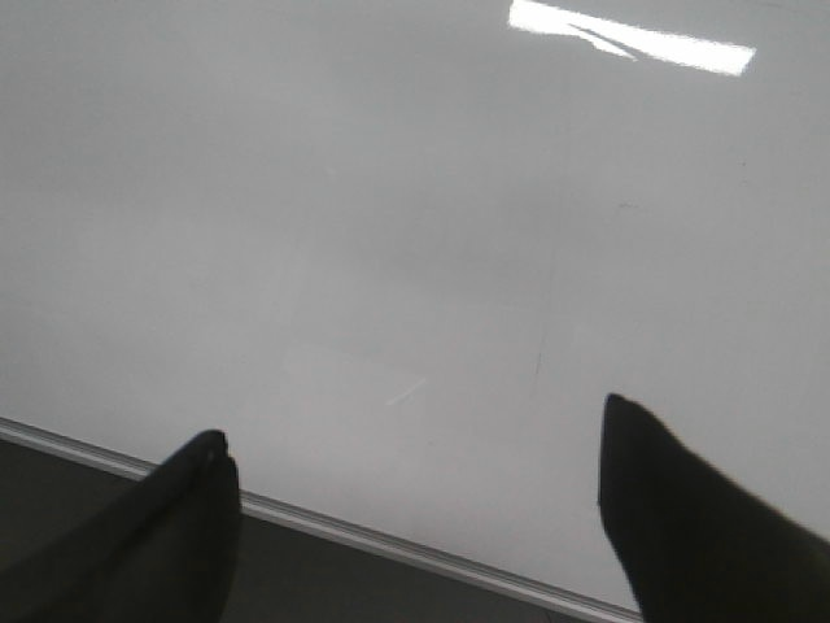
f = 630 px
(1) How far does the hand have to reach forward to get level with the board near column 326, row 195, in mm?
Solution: 235
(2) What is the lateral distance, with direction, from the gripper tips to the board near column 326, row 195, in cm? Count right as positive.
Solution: -4.7
